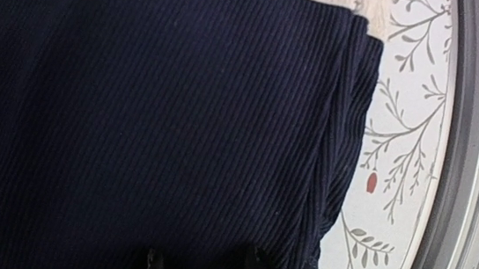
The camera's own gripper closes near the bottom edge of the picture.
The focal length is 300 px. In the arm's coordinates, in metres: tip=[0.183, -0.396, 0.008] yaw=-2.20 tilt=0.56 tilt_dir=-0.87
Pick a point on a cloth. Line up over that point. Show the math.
Cloth: at (143, 98)
Spot straight below the gripper: (205, 260)
Error right in the picture ≈ -0.020 m
Error up in the picture ≈ 0.055 m
Picture right, in the arm's axes = (cos(yaw), sin(yaw)) = (cos(-2.20), sin(-2.20)) = (-0.589, -0.808)
Picture up, in the arm's axes = (-sin(yaw), cos(yaw)) = (0.808, -0.589)
Move = error right * picture right + error up * picture up = -0.020 * (-0.589, -0.808) + 0.055 * (0.808, -0.589) = (0.056, -0.016) m
New position = tip + move = (0.183, -0.396) + (0.056, -0.016) = (0.239, -0.412) m
Length of the move = sqrt(0.056^2 + (-0.016)^2) = 0.058 m
Lined up before moving (within 0.02 m)? 0.058 >= 0.02, so no
